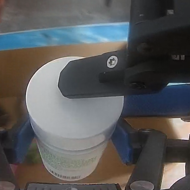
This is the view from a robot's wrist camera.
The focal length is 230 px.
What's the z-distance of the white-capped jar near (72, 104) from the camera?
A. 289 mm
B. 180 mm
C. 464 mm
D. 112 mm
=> D
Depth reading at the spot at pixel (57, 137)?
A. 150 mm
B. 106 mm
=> B
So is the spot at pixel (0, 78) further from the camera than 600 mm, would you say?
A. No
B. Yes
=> A
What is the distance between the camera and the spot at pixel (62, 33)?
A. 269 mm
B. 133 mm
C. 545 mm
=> C
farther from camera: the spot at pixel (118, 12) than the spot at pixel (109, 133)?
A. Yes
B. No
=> A
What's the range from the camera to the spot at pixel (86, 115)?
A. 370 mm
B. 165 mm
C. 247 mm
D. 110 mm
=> D
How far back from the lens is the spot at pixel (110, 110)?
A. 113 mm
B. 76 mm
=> A
